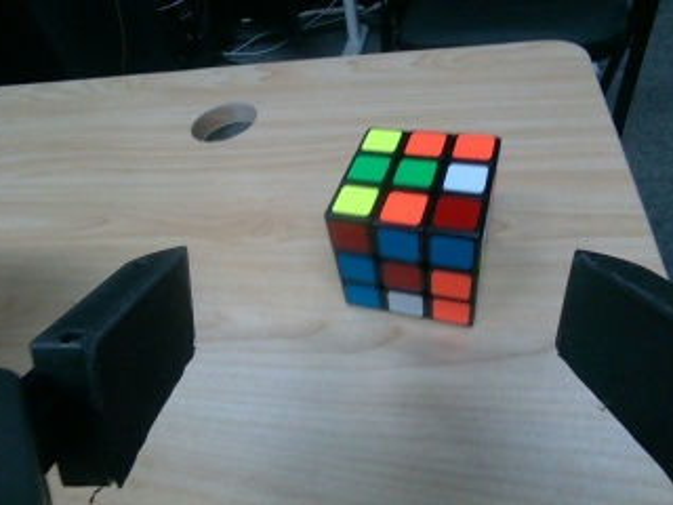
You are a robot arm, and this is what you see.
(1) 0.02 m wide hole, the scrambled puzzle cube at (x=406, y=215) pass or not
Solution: no
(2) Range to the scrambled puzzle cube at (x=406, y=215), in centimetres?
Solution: The depth is 15.8 cm.
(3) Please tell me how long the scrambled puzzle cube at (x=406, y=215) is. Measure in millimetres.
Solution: Roughly 75 mm at its longest.
